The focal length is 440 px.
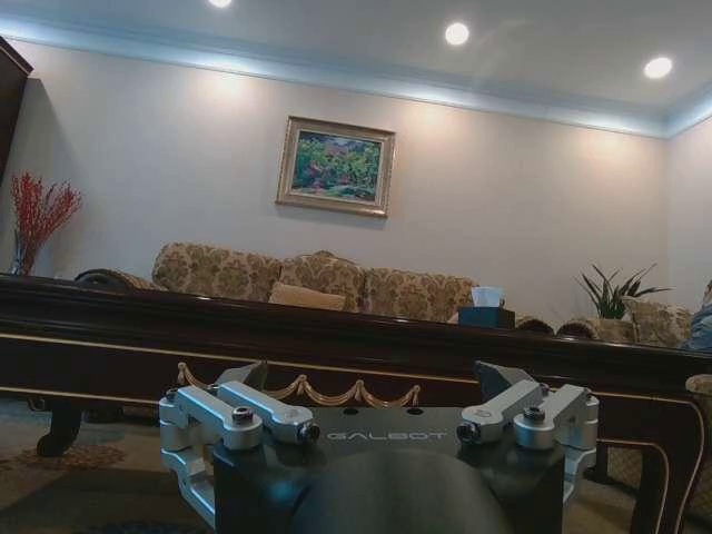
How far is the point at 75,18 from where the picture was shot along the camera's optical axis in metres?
3.07

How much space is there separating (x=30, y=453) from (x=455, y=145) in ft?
9.98

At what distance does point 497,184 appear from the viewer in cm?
326.5

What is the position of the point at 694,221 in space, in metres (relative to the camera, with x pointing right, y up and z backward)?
(2.503, 0.354, -3.136)

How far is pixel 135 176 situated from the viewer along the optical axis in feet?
9.79

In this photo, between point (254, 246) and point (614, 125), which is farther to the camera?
point (614, 125)

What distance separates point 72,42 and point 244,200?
1691 millimetres

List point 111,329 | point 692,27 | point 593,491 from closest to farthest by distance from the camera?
point 111,329
point 593,491
point 692,27

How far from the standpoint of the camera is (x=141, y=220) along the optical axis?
2936 mm

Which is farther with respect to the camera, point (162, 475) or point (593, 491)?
point (593, 491)

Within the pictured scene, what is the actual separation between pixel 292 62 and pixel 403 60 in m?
0.83

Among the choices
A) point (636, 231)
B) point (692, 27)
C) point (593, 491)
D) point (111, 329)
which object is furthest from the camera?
point (636, 231)

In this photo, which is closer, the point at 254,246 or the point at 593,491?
the point at 593,491

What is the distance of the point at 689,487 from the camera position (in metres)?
0.89

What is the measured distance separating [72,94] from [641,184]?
4.30m

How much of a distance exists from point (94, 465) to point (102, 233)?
1.98m

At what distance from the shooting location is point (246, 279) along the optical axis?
2.64 m

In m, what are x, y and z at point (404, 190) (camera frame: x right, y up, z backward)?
(0.393, 0.581, -3.179)

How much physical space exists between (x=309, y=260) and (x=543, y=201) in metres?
1.84

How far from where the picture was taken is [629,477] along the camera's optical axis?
1.59 metres

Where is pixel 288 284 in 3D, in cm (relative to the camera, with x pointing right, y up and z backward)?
(-37.8, -8.4, -268.1)

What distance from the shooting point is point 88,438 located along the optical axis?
5.253 ft

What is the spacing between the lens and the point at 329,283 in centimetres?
270.9
